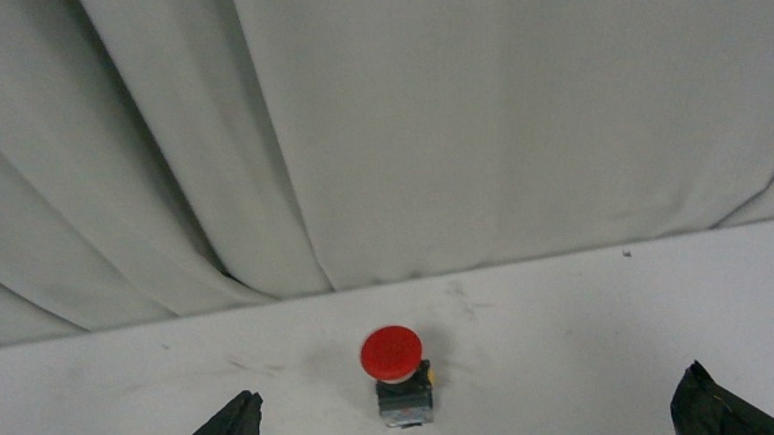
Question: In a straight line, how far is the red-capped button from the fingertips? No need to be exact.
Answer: 9 in

